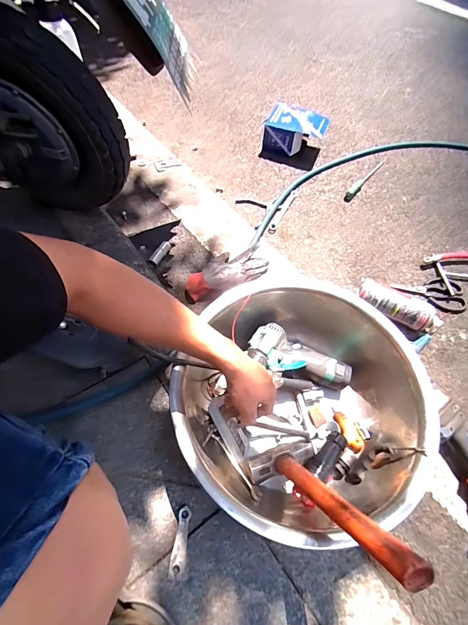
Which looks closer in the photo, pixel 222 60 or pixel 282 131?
pixel 282 131

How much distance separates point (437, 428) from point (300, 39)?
1.925 meters

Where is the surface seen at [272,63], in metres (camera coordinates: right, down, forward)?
(0.177, -1.132, 1.482)

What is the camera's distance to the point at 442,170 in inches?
44.12

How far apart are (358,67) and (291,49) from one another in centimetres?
34.8

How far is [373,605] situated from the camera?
1.644ft

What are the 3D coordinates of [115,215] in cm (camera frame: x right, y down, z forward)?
(-32.3, -26.5, 88.6)

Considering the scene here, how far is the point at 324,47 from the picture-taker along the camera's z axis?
5.235ft

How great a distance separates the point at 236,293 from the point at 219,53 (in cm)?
144.3

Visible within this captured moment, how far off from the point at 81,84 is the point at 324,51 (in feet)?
4.957

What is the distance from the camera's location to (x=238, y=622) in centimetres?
47.8

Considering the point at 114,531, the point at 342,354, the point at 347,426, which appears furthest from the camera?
the point at 342,354

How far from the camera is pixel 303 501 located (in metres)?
0.539

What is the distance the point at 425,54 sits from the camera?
162.7cm

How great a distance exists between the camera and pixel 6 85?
21.53 inches

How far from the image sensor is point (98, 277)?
339mm

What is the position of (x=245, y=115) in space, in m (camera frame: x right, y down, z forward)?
(0.041, -0.731, 1.211)

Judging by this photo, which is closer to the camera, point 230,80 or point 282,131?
point 282,131

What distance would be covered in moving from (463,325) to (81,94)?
926mm

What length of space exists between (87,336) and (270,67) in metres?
1.474

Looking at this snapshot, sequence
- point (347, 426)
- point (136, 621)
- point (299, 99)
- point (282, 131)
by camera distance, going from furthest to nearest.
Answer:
point (299, 99), point (282, 131), point (347, 426), point (136, 621)

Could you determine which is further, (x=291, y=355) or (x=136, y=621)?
(x=291, y=355)

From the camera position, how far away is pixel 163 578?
1.624ft
